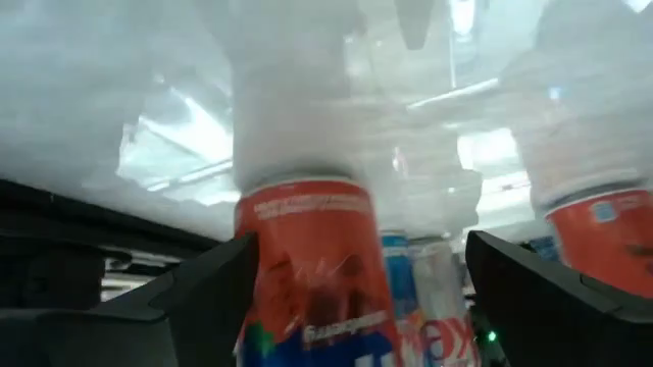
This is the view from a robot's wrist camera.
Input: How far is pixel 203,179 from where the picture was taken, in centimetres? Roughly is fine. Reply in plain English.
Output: Along the camera's viewing axis, pixel 203,179 is 14 cm out.
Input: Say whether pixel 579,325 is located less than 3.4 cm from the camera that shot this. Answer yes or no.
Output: no
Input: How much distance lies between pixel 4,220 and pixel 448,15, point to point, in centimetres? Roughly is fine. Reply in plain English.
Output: The direct distance between pixel 4,220 and pixel 448,15 works out to 15 cm.
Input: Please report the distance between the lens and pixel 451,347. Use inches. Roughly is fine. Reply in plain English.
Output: The z-distance from the camera to pixel 451,347 is 10 in.
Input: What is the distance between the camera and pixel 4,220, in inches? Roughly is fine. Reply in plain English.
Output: Relative to the camera, pixel 4,220 sits at a depth of 4 in.
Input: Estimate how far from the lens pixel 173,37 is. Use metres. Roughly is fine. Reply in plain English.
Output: The distance from the camera to pixel 173,37 is 0.07 m.
